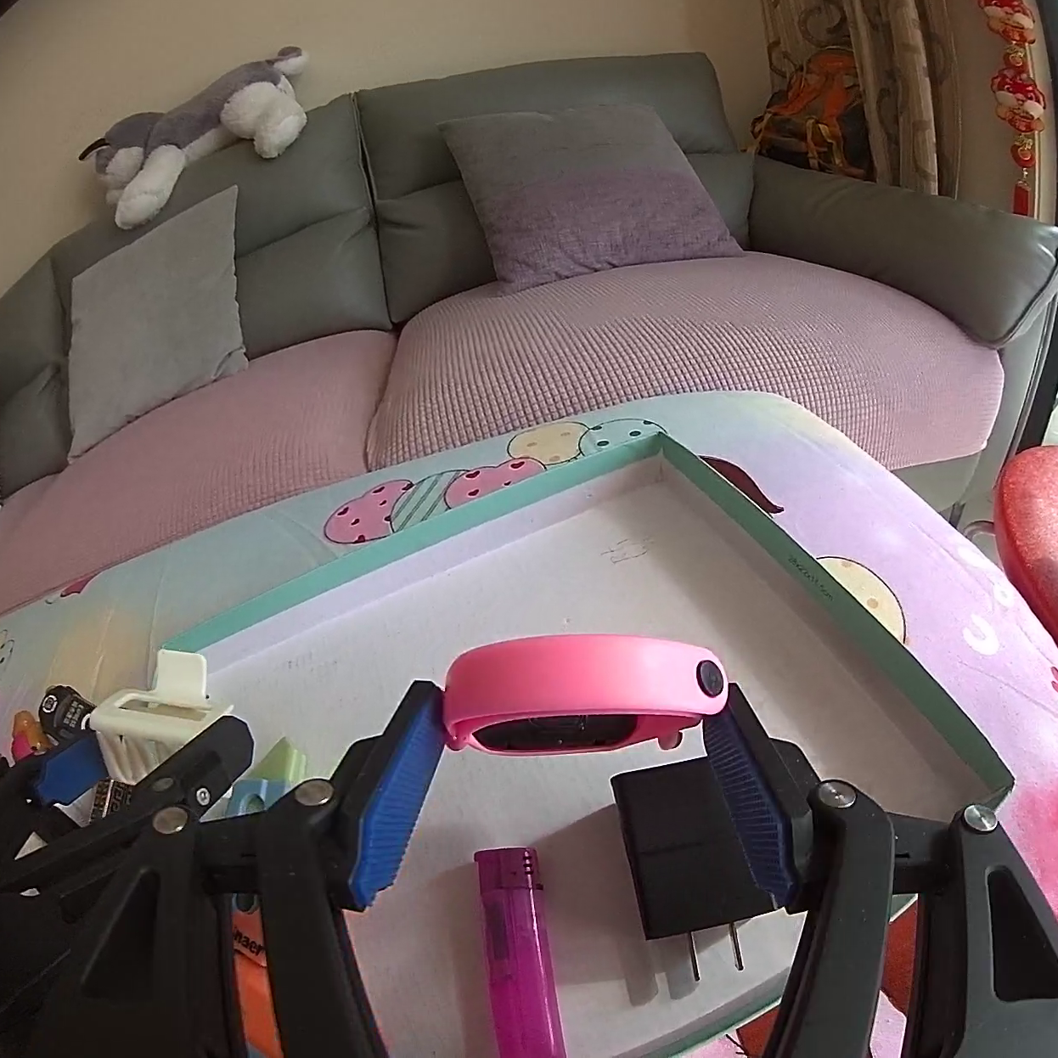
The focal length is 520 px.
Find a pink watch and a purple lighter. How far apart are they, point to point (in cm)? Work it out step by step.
Pink watch: pixel (533, 695), depth ≈ 9.7 cm
Purple lighter: pixel (524, 998), depth ≈ 11.2 cm
Gap in the image plane ≈ 10.4 cm
Depth gap = 11.2 - 9.7 = 1.5 cm
Distance = sqrt(gap in the image plane^2 + depth gap^2) = sqrt(10.4^2 + 1.5^2) = 10.5 cm
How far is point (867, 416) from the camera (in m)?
0.462
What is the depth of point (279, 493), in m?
0.404
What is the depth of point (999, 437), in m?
0.608
